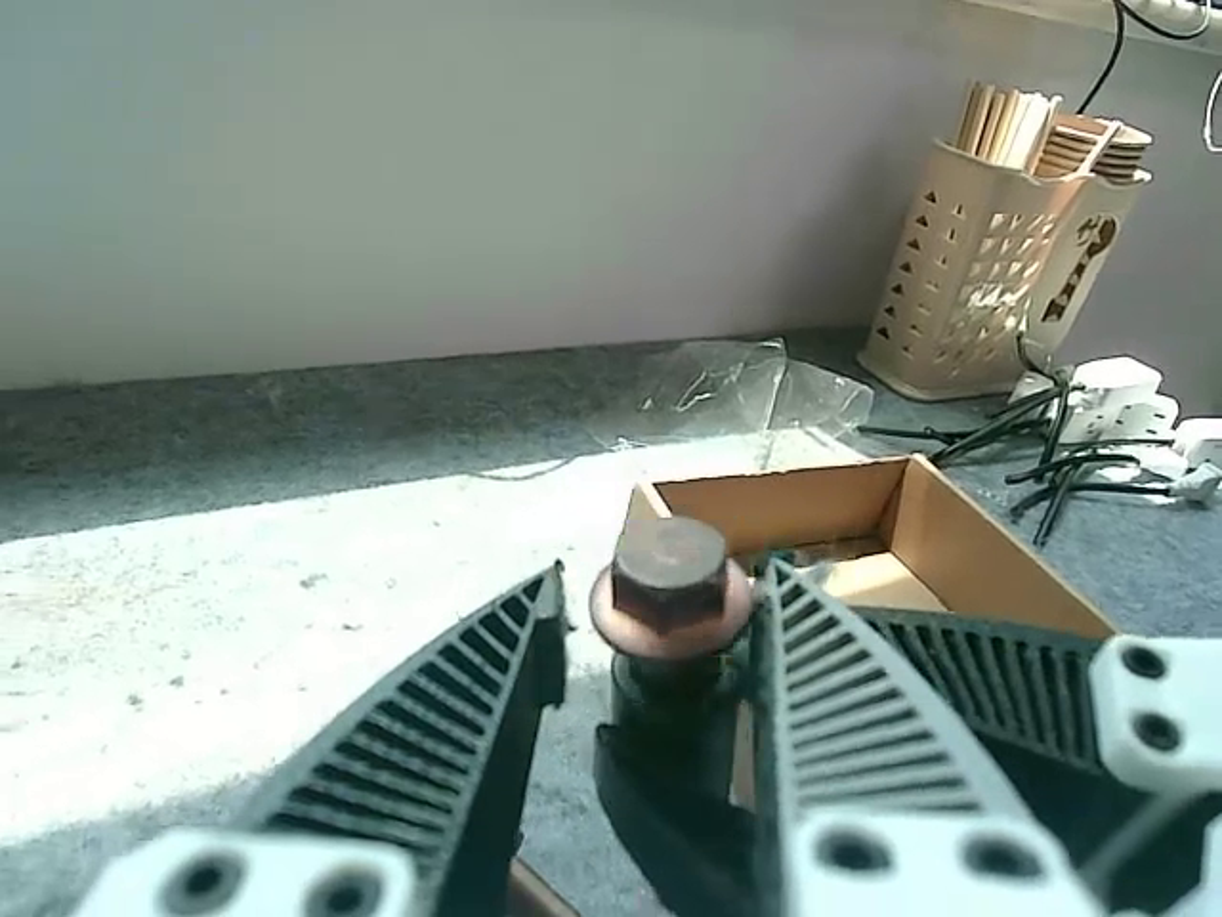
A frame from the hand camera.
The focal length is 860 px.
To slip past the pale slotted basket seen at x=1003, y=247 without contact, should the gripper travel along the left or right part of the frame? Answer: Left.
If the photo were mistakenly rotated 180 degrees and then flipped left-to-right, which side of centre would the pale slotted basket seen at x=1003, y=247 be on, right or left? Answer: Right.
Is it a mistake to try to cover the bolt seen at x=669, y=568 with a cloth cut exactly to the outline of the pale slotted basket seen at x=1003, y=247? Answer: No.
